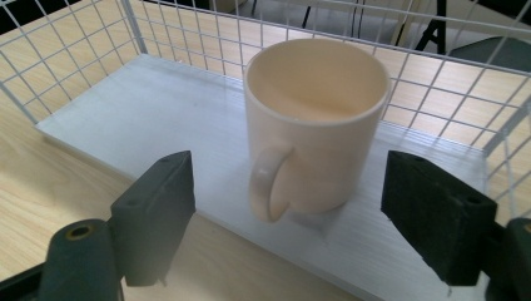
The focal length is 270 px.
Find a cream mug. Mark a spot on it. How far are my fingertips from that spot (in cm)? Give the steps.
Where the fingertips would meet: pixel (286, 171), depth ≈ 11.2 cm
Cream mug: pixel (313, 126), depth ≈ 12.6 cm
Forward = object depth - fingertip depth = 12.6 - 11.2 = 1.4 cm
Right of the fingertips ≈ 1.4 cm
Down from the fingertips ≈ -2.0 cm
Distance = √(forward² + right² + down²) = √(1.4² + 1.4² + (-2.0)²) = 2.8 cm
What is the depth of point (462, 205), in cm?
6.5
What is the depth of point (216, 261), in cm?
19.1
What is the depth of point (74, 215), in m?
0.219
